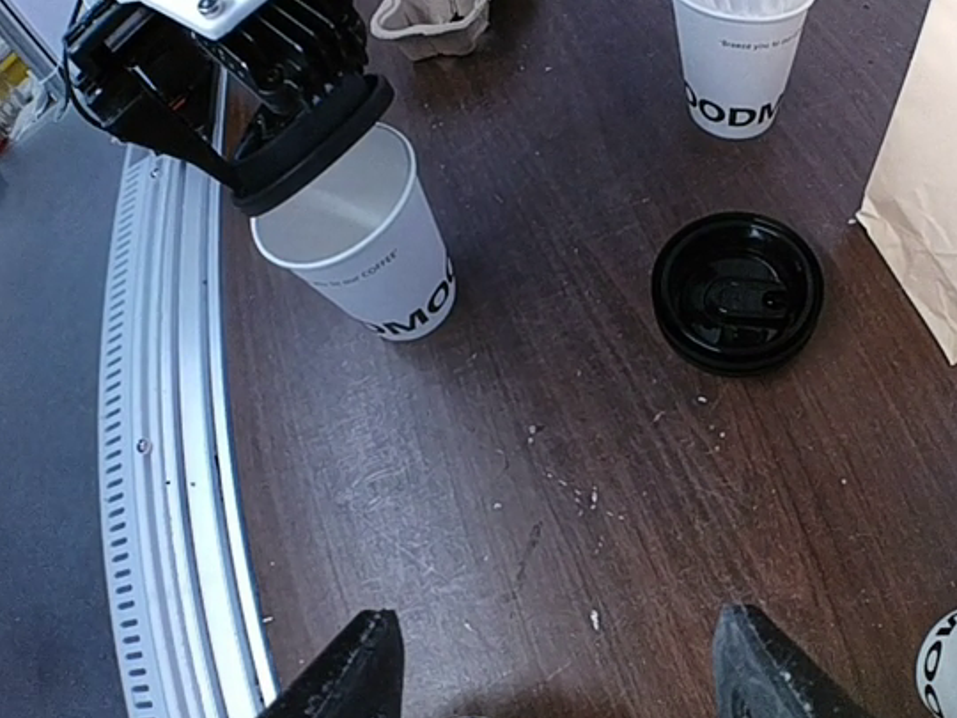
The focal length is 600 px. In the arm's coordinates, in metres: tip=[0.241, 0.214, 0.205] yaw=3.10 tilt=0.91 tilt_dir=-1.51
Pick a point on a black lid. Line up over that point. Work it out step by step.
Black lid: at (738, 280)
Spot straight below the gripper: (613, 626)
Error right in the image ≈ 0.077 m
Error up in the image ≈ 0.169 m
Image right, in the arm's axes = (cos(yaw), sin(yaw)) = (cos(3.10), sin(3.10)) = (-0.999, 0.042)
Image up, in the arm's axes = (-sin(yaw), cos(yaw)) = (-0.042, -0.999)
Move = error right × image right + error up × image up = 0.077 × (-0.999, 0.042) + 0.169 × (-0.042, -0.999) = (-0.084, -0.166) m
Target = tip + move = (0.241, 0.214) + (-0.084, -0.166) = (0.157, 0.048) m
Length of the move = √((-0.084)² + (-0.166)²) = 0.186 m
Lined up before moving (within 0.02 m)? 0.186 ≥ 0.02, so no
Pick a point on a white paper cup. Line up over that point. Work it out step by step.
White paper cup: at (355, 233)
Spot straight below the gripper: (613, 626)
Error right in the image ≈ -0.105 m
Error up in the image ≈ 0.169 m
Image right, in the arm's axes = (cos(yaw), sin(yaw)) = (cos(3.10), sin(3.10)) = (-0.999, 0.042)
Image up, in the arm's axes = (-sin(yaw), cos(yaw)) = (-0.042, -0.999)
Move = error right × image right + error up × image up = -0.105 × (-0.999, 0.042) + 0.169 × (-0.042, -0.999) = (0.098, -0.173) m
Target = tip + move = (0.241, 0.214) + (0.098, -0.173) = (0.339, 0.041) m
Length of the move = √(0.098² + (-0.173)²) = 0.199 m
Lined up before moving (within 0.02 m)? 0.199 ≥ 0.02, so no
